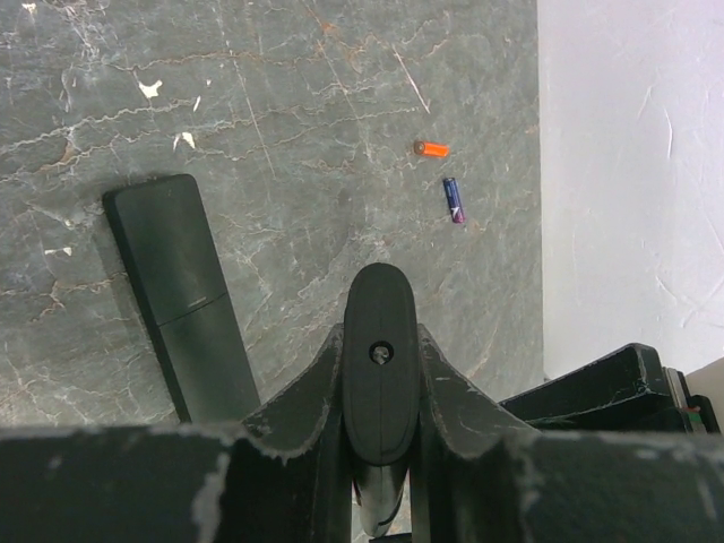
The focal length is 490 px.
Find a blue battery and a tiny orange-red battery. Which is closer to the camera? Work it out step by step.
Blue battery: at (456, 208), depth ≈ 45.0 cm
Tiny orange-red battery: at (429, 149), depth ≈ 39.6 cm
Depths: 39.6 < 45.0
Closer: tiny orange-red battery
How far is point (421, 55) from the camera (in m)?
0.397
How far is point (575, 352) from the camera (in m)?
0.755
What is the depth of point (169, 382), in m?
0.210
